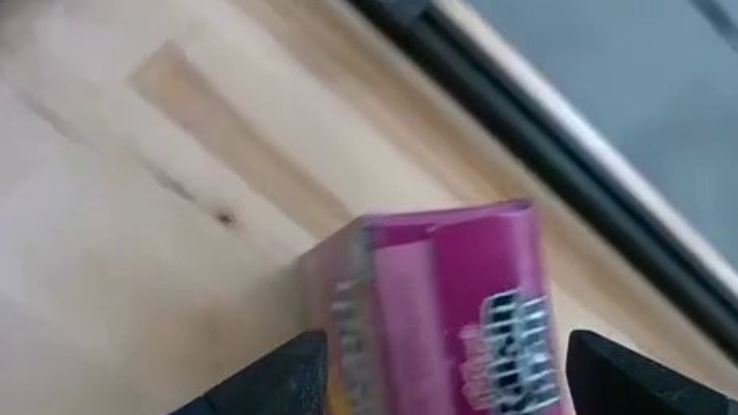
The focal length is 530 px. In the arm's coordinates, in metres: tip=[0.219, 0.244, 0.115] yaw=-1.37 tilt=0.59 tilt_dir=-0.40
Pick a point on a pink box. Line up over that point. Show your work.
Pink box: at (426, 278)
Spot straight below the gripper: (444, 355)
Gap right in the picture ≈ -0.005 m
Gap up in the picture ≈ 0.017 m
Picture right, in the arm's axes = (cos(yaw), sin(yaw)) = (cos(-1.37), sin(-1.37)) = (0.199, -0.980)
Picture up, in the arm's axes = (-sin(yaw), cos(yaw)) = (0.980, 0.199)
Move = gap right × picture right + gap up × picture up = -0.005 × (0.199, -0.980) + 0.017 × (0.980, 0.199) = (0.016, 0.008) m
Goal = tip + move = (0.219, 0.244) + (0.016, 0.008) = (0.235, 0.252) m
Length of the move = √(0.016² + 0.008²) = 0.018 m
Lined up before moving (within 0.02 m)? 0.018 < 0.02, so yes
